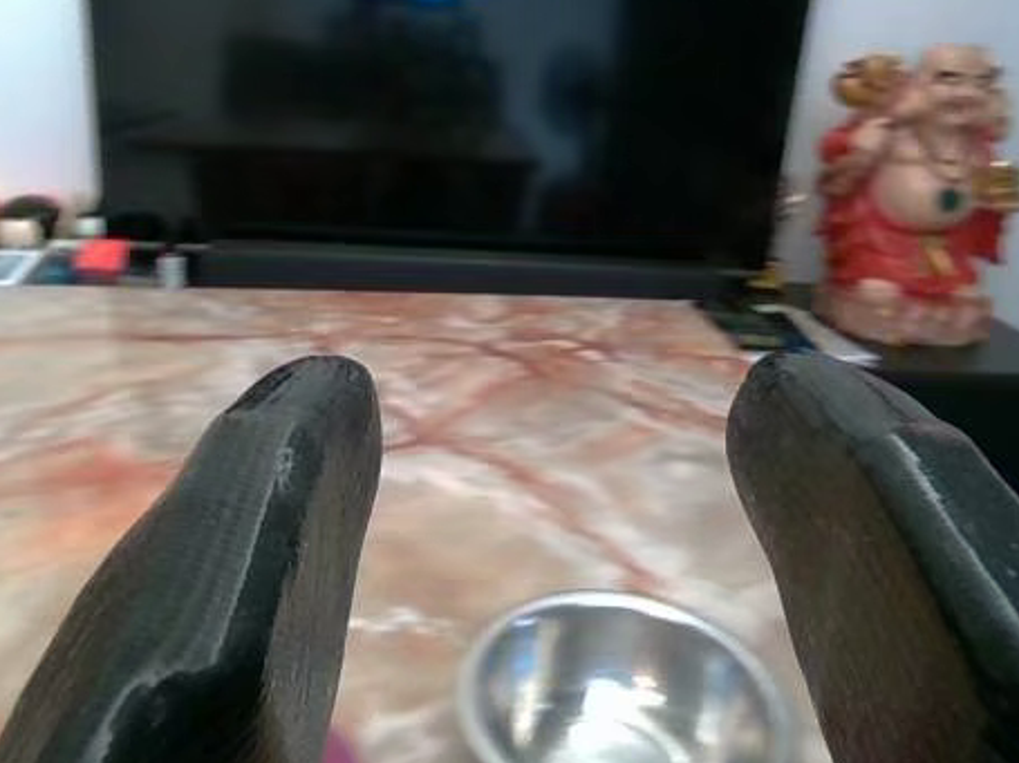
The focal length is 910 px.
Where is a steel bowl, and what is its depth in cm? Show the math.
Pixel: (634, 726)
Endpoints: (460, 688), (793, 748)
Apparent span = sqrt((793 - 460)^2 + (748 - 688)^2) = 338 px
True span: about 12.6 cm
Distance = focal length * true span / apparent span = 910 * 12.6 / 338 = 33.9 cm
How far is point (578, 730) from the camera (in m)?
0.375
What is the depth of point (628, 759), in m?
0.362
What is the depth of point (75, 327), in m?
0.827
